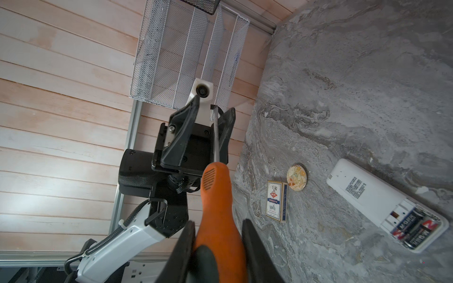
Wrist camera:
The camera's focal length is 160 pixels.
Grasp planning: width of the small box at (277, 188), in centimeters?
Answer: Roughly 5.4 cm.
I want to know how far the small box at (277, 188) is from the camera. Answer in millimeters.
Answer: Roughly 406 mm.
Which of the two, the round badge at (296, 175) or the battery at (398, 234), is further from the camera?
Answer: The round badge.
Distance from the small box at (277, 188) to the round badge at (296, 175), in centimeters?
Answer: Roughly 6.0 cm.
